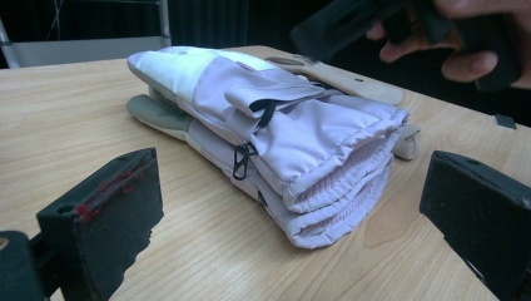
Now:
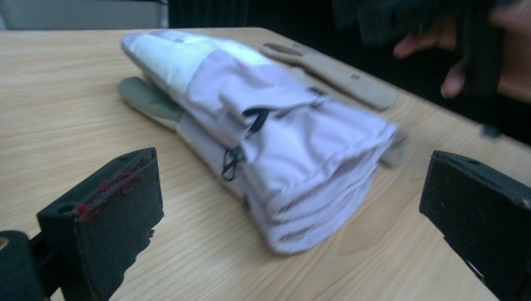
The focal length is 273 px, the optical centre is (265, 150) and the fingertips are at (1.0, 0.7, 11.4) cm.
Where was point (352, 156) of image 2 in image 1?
[366, 137]
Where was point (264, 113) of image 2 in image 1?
[271, 106]
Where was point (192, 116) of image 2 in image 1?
[199, 120]
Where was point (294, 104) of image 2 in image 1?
[301, 98]
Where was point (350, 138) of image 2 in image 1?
[361, 122]
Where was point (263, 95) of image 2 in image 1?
[269, 91]
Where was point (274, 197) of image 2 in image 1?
[290, 184]
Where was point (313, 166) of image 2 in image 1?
[327, 151]
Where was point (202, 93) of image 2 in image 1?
[208, 97]
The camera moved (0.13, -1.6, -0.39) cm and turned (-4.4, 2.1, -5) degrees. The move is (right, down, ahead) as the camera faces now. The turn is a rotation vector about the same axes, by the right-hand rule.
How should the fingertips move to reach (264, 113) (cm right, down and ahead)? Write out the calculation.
Match in image 1: (271, 106)
Lens distortion: small
Corrected for the turn = (271, 106) rotated by (4.4, -2.1, 5) degrees = (266, 84)
Parallax in y = 84 - 113 = -29 px
Pixels from centre = 84 - 150 = -66 px
Depth = (focal length * move down - pixels from centre * move ahead) / parallax = (273 * (-1.6) - (-66) * (-0.39)) / (-29) = (-436.8 - 25.74) / (-29) = -462.54 / (-29) = 15.9 cm
Right of the camera = (x - centre x) * depth / focal length = (264 - 265) * 15.9 / 273 = -0.1 cm
Down from the camera = (y - centre y) * depth / focal length = (113 - 150) * 15.9 / 273 = -2.2 cm
Offset = (right, down, depth) - fingertips = (-0.1, -2.2, 15.9) - (1.0, 0.7, 11.4) = (-1.1, -2.9, 4.5) cm
Would the fingertips close on that exact spot? no
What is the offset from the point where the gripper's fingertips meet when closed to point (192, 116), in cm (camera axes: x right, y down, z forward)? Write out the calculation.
Match in image 1: (199, 120)
Lens distortion: small
Corrected for the turn = (199, 120) rotated by (4.4, -2.1, 5) degrees = (191, 92)
Parallax in y = 92 - 116 = -24 px
Pixels from centre = 92 - 150 = -58 px
Depth = (focal length * move down - pixels from centre * move ahead) / parallax = (273 * (-1.6) - (-58) * (-0.39)) / (-24) = (-436.8 - 22.62) / (-24) = -459.42 / (-24) = 19.1 cm
Right of the camera = (x - centre x) * depth / focal length = (192 - 265) * 19.1 / 273 = -5.1 cm
Down from the camera = (y - centre y) * depth / focal length = (116 - 150) * 19.1 / 273 = -2.4 cm
Offset = (right, down, depth) - fingertips = (-5.1, -2.4, 19.1) - (1.0, 0.7, 11.4) = (-6.1, -3.1, 7.7) cm
Would the fingertips close on that exact spot? no
